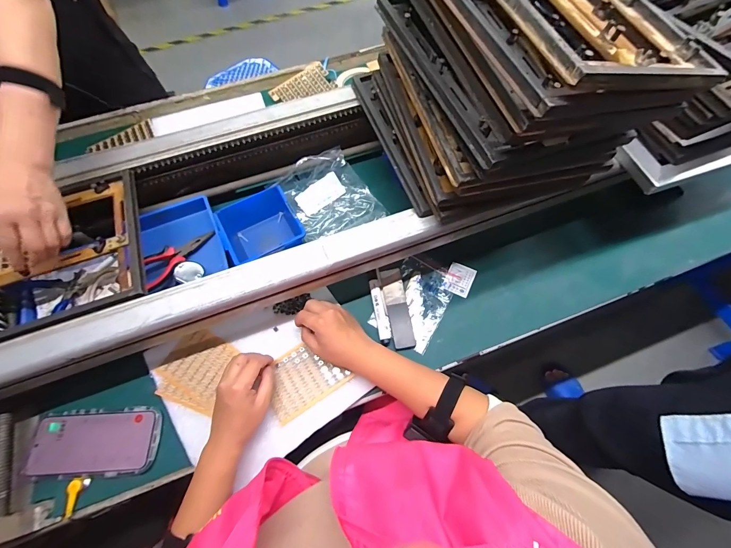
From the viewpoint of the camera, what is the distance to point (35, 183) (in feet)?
1.266

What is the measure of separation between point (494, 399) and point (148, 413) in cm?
48.1

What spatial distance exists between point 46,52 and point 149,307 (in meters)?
0.340

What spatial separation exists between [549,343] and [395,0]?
1.045 meters

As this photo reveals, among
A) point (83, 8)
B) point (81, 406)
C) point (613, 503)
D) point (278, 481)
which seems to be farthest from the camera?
point (83, 8)

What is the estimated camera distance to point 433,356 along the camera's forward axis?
1.597 ft

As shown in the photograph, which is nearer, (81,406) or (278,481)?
(278,481)

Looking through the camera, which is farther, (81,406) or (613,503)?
(81,406)

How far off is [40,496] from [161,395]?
0.201 metres

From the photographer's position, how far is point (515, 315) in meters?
0.516

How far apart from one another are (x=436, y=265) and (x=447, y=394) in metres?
0.219

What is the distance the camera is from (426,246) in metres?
0.478

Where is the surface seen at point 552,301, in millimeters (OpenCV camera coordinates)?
(311, 46, 528)

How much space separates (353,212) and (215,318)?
30.0cm

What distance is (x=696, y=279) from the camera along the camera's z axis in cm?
114.7

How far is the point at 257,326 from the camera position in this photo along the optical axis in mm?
511

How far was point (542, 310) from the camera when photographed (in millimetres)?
521

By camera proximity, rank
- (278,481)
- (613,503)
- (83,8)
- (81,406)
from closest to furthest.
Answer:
(613,503) → (278,481) → (81,406) → (83,8)

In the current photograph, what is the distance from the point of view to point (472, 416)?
38.6cm

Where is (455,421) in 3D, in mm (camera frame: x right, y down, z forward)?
(111, 183, 394)

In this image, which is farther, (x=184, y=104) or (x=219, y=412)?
(x=184, y=104)

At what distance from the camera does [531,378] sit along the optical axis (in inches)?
42.26

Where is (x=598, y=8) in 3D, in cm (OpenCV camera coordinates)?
(27.6, -31.4, 37.7)
